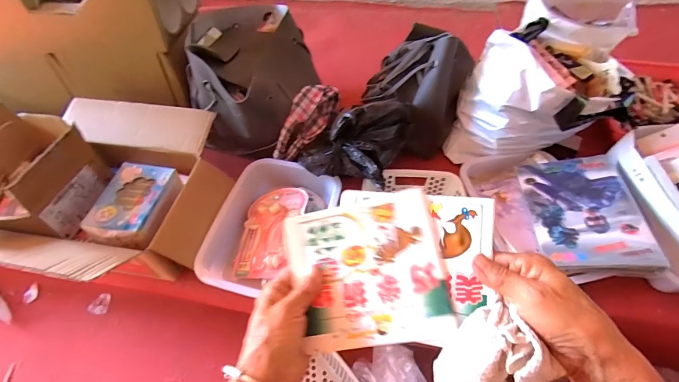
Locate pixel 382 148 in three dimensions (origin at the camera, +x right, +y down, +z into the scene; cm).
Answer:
(8.5, -8.3, 67.6)

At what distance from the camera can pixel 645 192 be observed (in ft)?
2.019

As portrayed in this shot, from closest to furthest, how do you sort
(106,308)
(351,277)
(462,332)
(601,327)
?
(601,327) → (462,332) → (351,277) → (106,308)

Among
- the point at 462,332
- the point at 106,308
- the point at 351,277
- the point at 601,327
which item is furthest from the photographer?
the point at 106,308

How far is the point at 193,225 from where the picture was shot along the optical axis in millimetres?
656

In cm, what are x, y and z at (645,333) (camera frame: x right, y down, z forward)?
(61.2, 28.5, 69.4)

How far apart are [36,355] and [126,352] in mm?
200

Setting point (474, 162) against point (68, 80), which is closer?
point (474, 162)

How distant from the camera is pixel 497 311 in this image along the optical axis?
0.911ft

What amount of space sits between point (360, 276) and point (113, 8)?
2.419 ft

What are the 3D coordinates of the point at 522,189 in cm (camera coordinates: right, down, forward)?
(36.4, -0.2, 68.5)

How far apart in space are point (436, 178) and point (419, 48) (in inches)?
13.04

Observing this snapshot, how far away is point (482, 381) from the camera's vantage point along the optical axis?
0.257 metres

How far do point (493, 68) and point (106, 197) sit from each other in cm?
78.2

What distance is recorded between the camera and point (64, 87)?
865 millimetres

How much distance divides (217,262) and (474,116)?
61.0 centimetres

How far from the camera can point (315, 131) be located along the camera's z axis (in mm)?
763

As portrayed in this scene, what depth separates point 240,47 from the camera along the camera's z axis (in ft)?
2.674

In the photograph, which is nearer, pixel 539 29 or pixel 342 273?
pixel 342 273

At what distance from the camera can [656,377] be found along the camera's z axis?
0.769ft

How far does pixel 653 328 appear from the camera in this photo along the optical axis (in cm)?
69.2

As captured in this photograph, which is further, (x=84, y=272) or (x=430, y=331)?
(x=84, y=272)

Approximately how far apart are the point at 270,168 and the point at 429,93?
377 millimetres
